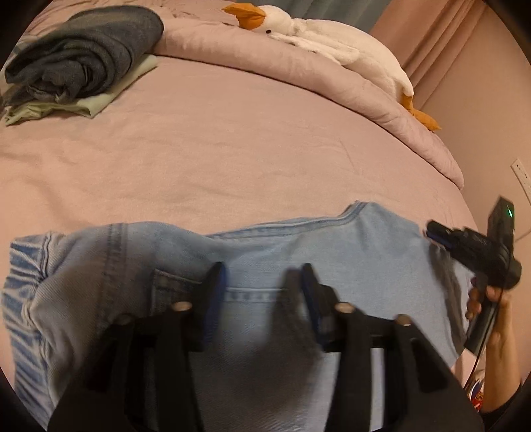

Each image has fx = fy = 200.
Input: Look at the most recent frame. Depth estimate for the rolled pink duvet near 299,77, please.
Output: 351 mm
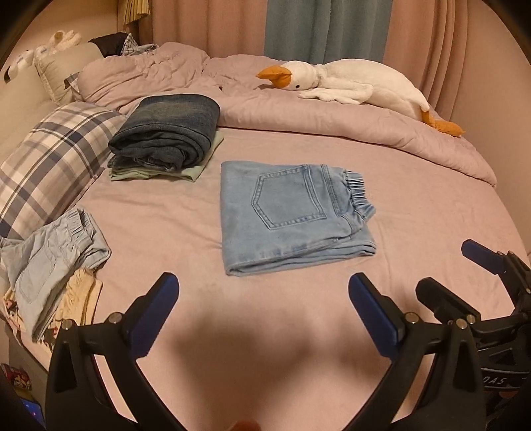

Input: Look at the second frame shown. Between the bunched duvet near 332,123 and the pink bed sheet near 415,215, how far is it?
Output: 325 mm
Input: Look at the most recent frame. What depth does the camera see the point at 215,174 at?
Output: 399 mm
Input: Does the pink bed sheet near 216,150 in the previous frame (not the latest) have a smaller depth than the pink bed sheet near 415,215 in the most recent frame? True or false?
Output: True
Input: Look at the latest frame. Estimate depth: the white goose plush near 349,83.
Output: 583 mm
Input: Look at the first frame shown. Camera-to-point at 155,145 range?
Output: 164 mm
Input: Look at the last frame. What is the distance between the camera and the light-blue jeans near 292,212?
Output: 311 mm
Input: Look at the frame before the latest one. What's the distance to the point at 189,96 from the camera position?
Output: 225 mm
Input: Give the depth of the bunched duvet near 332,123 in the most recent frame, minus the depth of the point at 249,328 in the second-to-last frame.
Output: 394 mm
